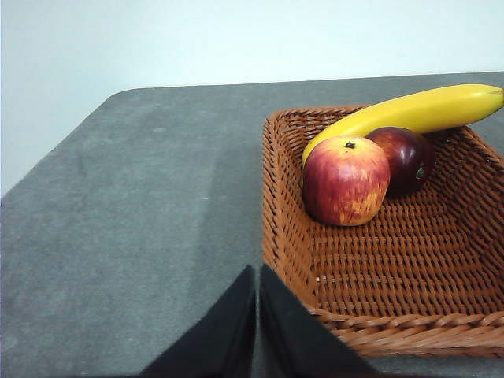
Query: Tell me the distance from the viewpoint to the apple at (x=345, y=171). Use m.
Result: Depth: 0.272 m.
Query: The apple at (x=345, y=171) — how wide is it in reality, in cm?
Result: Best guess: 6.7 cm.
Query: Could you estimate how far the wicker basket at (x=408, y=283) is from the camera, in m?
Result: Looks like 0.257 m.
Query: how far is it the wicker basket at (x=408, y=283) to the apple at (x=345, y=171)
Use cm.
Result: Close to 9.2 cm.
